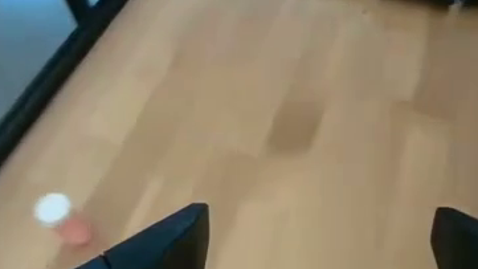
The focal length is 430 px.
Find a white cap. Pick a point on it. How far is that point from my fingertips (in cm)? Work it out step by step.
Where the fingertips would meet: at (322, 227), depth ~ 11.0 cm
White cap: at (54, 203), depth ~ 34.1 cm
Forward = object depth - fingertip depth = 34.1 - 11.0 = 23.1 cm
Right of the fingertips ~ -19.3 cm
Down from the fingertips ~ 2.2 cm
Distance = sqrt(forward**2 + right**2 + down**2) = sqrt(23.1**2 + (-19.3)**2 + 2.2**2) = 30.2 cm
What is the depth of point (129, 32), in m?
0.53
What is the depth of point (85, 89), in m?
0.48
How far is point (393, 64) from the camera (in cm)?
51.9
